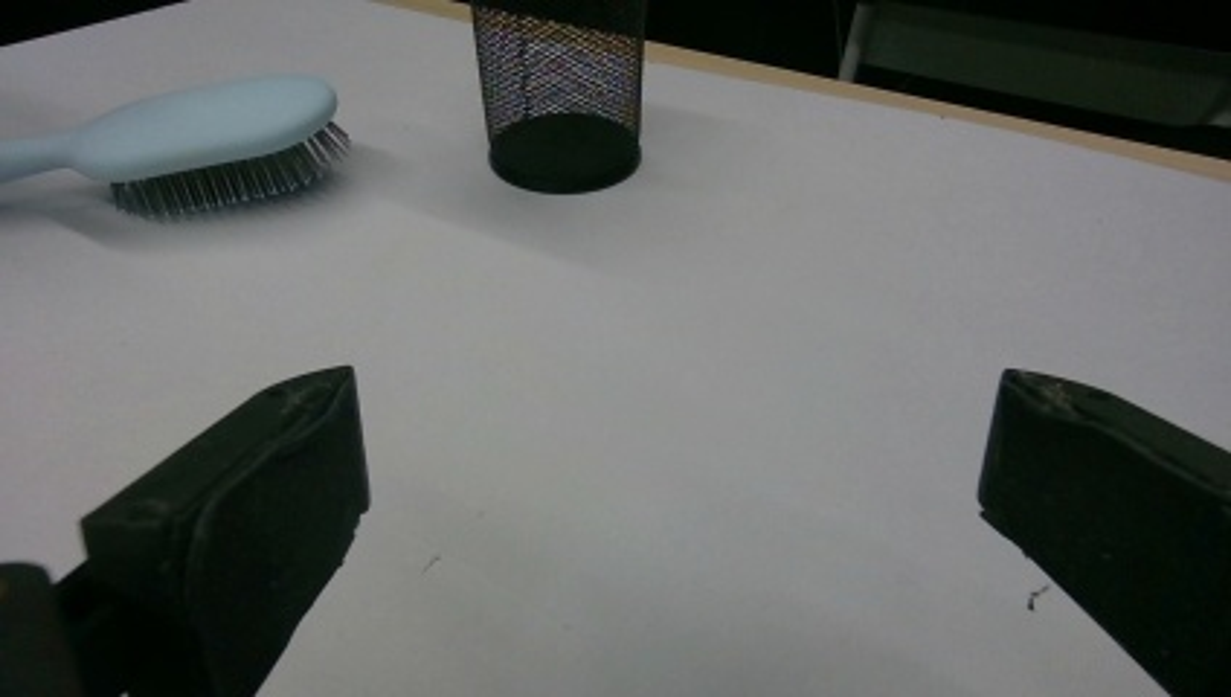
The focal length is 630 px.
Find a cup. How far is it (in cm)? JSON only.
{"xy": [561, 47], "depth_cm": 27.2}
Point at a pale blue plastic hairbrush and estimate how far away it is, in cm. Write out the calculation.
Location: (227, 143)
Endpoints: (161, 97), (185, 214)
Apparent size = √((185 − 161)² + (214 − 97)²) = 119 px
Actual size ≈ 5.5 cm
Depth = focal length × actual size ÷ apparent size = 630 × 5.5 ÷ 119 = 29.1 cm
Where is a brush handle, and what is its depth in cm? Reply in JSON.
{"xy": [33, 155], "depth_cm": 28.1}
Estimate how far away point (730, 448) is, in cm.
20.8
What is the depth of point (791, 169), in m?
0.343
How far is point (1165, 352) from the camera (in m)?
0.244
